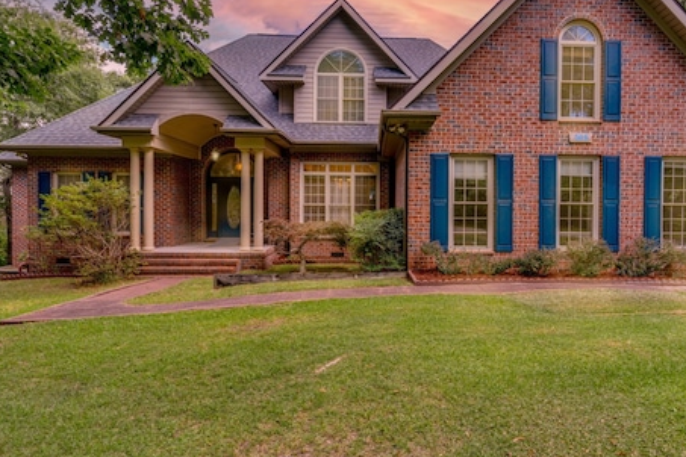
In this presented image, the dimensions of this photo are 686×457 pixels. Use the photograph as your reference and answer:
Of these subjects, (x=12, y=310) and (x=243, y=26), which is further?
(x=243, y=26)

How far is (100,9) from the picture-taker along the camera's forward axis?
5380mm

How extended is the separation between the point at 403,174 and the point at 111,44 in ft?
22.0

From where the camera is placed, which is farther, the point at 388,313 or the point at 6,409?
the point at 388,313

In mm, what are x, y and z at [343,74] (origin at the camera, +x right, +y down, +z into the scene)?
(62, -4905, 12940)

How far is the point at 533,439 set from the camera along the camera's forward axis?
290 cm

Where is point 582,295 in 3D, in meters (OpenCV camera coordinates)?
(4.26, 1.19, 6.90)

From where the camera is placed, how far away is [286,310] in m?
6.82

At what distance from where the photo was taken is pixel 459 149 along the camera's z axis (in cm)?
943

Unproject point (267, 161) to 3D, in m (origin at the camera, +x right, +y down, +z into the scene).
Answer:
(-2.28, -2.13, 13.12)

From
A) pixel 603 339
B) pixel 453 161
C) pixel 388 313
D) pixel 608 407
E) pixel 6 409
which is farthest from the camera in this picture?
pixel 453 161

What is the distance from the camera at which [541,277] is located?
8752mm

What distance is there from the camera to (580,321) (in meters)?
5.59

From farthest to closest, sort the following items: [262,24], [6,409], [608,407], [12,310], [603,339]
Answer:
[262,24]
[12,310]
[603,339]
[6,409]
[608,407]

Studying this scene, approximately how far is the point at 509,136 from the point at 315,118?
6.28 m

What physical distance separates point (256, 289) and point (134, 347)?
3.24 meters

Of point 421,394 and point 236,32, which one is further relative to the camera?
point 236,32

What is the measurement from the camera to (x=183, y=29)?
5641 millimetres

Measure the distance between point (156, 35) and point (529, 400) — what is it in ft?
19.2

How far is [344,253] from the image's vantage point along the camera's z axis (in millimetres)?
12848

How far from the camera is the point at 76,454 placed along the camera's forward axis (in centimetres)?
323

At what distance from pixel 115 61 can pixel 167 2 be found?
1.06 m

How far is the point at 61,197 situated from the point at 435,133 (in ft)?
32.3
